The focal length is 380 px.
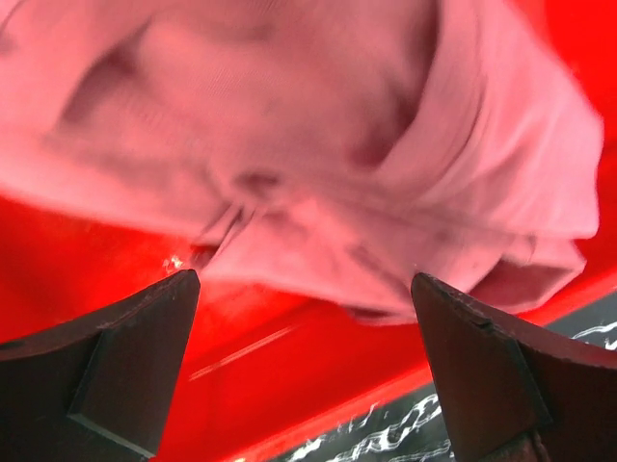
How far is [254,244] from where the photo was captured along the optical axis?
19.3 centimetres

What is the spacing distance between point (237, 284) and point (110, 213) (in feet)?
0.328

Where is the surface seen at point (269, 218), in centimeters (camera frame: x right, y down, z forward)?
(-2.1, -0.9, 19.6)

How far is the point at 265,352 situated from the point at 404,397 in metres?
0.141

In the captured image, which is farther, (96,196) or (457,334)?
(96,196)

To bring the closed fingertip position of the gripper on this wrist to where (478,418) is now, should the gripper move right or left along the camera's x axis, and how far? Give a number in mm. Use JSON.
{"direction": "right", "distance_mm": 44}

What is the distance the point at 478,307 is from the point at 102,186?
0.156 metres

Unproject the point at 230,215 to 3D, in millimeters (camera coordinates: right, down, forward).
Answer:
(-40, -10, 189)

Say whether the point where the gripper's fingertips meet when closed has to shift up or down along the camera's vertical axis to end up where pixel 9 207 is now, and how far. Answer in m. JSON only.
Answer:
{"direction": "up", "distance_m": 0.035}

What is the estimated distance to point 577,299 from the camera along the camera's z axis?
198mm

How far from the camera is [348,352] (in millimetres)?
228

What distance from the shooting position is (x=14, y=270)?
22.0 centimetres

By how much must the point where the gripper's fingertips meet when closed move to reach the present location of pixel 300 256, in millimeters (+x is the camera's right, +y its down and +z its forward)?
(-3, -8, 50)

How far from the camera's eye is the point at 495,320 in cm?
9.6

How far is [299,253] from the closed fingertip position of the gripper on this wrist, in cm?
5.1

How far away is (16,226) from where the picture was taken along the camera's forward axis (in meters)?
0.214

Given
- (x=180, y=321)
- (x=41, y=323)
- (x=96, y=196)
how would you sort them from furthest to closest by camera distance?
1. (x=41, y=323)
2. (x=96, y=196)
3. (x=180, y=321)

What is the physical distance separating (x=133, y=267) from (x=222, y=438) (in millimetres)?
117

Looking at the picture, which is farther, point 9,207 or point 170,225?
point 9,207

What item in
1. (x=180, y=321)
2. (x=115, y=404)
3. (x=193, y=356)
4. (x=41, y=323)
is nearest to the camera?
(x=115, y=404)

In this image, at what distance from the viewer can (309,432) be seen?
0.210 meters

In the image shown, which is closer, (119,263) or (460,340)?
(460,340)

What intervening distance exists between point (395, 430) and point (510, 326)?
11.37 inches

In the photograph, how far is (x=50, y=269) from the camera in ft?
0.748

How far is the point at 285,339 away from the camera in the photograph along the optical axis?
25.8cm

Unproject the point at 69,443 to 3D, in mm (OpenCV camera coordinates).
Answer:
(-48, 42, 74)

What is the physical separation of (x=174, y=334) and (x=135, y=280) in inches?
5.15
